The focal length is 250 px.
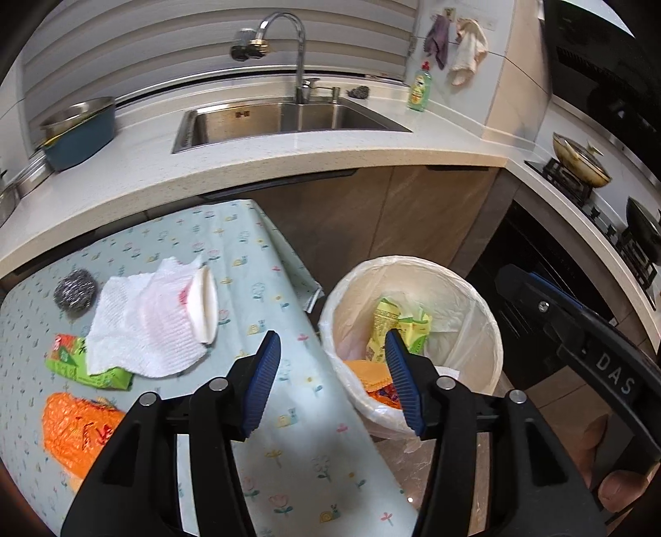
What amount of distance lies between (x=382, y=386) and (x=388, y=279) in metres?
0.160

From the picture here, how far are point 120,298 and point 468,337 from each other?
1.643 feet

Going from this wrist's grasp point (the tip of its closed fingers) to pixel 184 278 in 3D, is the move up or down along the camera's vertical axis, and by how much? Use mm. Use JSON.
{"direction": "up", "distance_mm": 24}

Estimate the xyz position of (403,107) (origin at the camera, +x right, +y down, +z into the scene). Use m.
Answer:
(0.282, -0.632, 0.831)

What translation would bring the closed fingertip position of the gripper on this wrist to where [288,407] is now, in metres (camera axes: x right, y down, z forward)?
(-0.037, 0.088, 0.069)

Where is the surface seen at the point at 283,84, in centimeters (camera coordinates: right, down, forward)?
(-17.4, -66.3, 73.6)

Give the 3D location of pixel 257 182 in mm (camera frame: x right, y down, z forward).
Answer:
(-126, -145, 403)

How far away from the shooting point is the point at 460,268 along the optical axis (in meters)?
1.033

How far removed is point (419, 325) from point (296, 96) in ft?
2.557

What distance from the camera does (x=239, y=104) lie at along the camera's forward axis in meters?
0.675

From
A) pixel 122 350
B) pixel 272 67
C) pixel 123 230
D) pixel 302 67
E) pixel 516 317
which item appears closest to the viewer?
pixel 122 350

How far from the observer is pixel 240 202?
397 mm

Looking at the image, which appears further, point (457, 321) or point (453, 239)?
point (453, 239)

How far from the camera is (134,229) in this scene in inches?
13.03

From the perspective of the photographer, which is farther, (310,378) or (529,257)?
(529,257)

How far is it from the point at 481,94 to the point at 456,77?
12.2 centimetres

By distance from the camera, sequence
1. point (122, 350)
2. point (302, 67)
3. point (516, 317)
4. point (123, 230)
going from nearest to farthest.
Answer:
1. point (122, 350)
2. point (123, 230)
3. point (302, 67)
4. point (516, 317)

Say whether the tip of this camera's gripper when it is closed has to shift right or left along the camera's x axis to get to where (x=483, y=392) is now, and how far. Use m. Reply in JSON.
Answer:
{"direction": "right", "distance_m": 0.184}

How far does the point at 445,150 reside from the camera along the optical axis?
0.526 meters

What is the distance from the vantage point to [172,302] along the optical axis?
20.9 centimetres

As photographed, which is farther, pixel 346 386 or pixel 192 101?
pixel 192 101

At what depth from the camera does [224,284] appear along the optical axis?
28.1 centimetres

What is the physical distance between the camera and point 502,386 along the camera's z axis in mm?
888

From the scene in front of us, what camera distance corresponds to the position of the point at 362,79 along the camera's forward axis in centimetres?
84.4

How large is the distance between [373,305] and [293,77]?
0.850 metres

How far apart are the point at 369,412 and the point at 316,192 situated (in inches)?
15.74

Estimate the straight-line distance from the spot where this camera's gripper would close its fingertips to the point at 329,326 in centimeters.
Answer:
15.1
